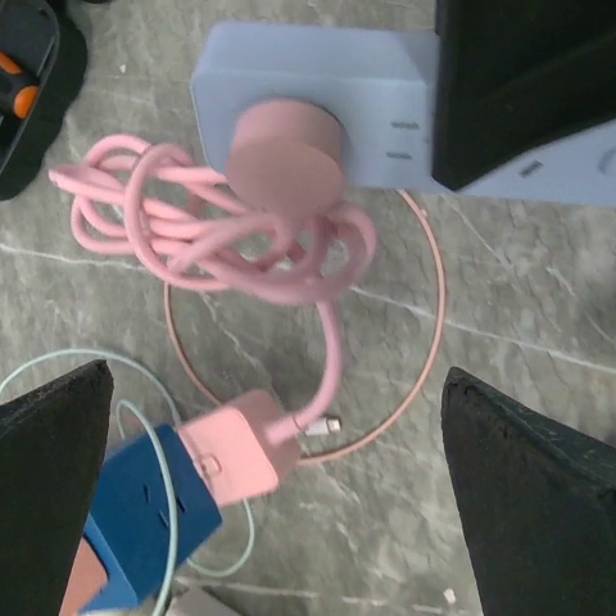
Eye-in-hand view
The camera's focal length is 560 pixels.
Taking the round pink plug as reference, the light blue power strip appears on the right side in the photo.
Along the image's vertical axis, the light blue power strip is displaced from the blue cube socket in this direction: up.
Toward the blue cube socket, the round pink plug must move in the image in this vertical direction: down.
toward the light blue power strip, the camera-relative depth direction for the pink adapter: closer
